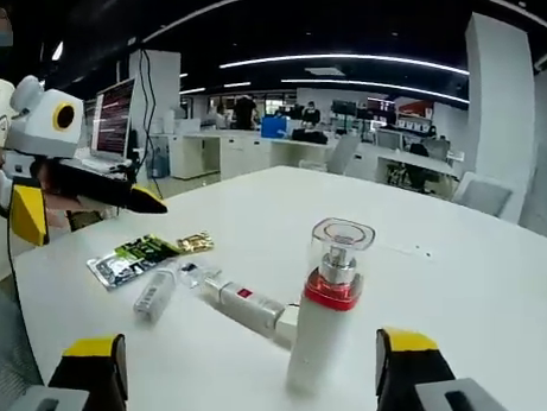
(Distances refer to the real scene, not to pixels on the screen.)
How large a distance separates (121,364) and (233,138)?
10.313ft

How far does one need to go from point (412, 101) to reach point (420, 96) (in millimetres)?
271

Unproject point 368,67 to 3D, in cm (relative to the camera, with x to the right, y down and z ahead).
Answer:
(231.5, -331.7, 504.2)

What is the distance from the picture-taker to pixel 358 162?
2.27 metres

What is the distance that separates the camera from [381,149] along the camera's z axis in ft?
9.21

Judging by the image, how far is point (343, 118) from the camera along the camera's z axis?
5.56 metres

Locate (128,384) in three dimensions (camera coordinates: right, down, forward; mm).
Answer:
(-144, 181, 175)

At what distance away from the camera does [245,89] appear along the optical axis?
18.246 feet

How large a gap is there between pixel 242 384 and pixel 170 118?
14.124ft

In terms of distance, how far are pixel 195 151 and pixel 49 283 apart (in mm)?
3760

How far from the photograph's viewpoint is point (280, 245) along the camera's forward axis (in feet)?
1.59

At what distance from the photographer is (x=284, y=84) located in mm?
5586

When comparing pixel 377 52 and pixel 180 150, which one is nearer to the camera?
pixel 180 150

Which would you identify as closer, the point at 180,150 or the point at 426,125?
the point at 180,150

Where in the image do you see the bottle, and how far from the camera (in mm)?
(326,310), 155 mm

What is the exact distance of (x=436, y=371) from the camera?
0.06 metres

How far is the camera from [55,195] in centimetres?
18.0

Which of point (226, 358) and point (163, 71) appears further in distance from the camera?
point (163, 71)
